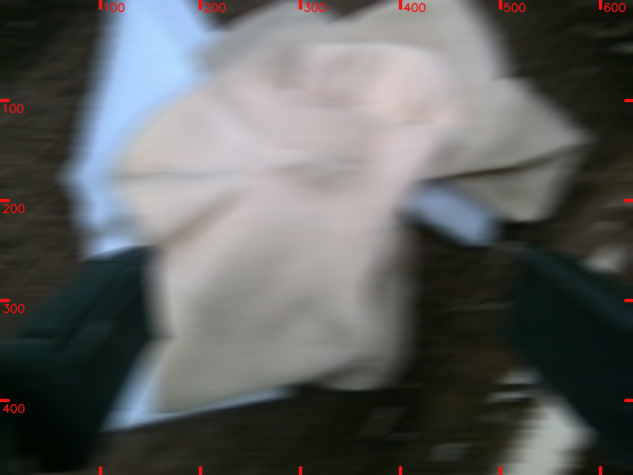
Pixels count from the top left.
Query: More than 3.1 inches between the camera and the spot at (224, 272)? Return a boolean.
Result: true
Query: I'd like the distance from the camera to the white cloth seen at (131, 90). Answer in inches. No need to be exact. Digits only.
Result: 6
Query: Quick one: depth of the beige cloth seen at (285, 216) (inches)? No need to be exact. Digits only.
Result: 6
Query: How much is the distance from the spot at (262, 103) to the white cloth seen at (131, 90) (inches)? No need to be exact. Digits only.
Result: 2
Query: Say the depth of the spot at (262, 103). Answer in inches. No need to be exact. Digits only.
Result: 7
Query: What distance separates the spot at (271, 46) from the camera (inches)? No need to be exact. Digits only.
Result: 7
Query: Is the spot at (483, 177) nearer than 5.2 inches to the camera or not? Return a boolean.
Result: false
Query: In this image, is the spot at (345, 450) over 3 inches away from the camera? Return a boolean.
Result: true
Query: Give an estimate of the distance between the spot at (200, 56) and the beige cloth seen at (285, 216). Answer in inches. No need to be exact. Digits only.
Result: 3
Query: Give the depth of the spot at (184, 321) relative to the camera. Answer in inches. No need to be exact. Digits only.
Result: 6
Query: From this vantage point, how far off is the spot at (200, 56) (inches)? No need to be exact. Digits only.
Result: 7
